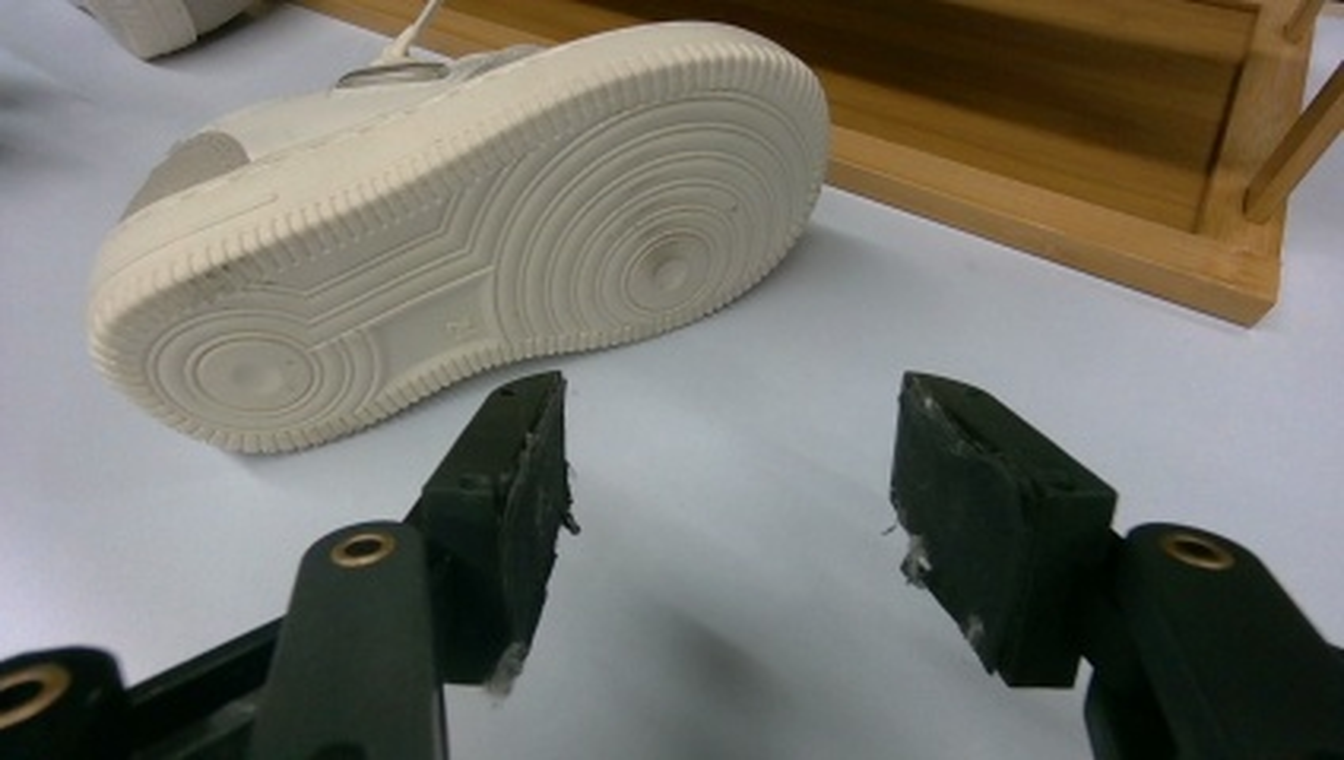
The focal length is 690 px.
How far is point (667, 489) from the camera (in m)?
0.154
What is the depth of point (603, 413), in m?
0.168
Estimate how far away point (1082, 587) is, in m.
0.069
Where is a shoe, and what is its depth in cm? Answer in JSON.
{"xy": [445, 220], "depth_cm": 13.5}
